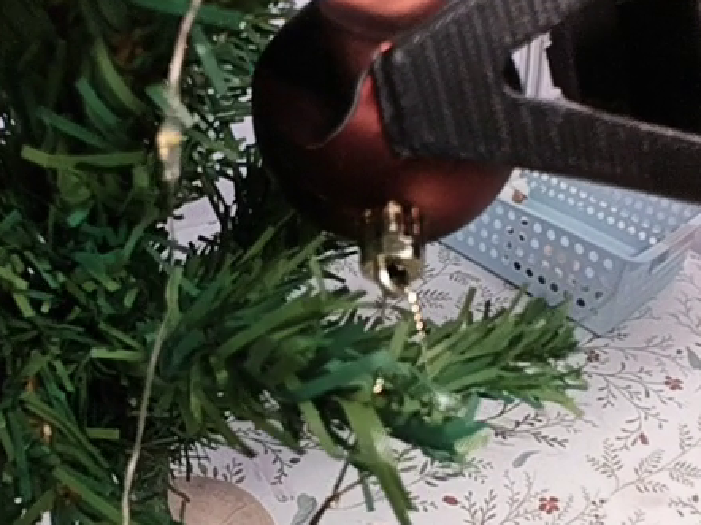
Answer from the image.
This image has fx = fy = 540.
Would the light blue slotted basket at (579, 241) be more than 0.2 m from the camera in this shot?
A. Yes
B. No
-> A. Yes
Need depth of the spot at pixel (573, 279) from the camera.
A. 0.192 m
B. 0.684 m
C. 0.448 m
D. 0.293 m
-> C. 0.448 m
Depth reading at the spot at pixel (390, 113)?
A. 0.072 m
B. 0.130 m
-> A. 0.072 m
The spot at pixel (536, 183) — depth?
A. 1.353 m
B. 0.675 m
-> B. 0.675 m
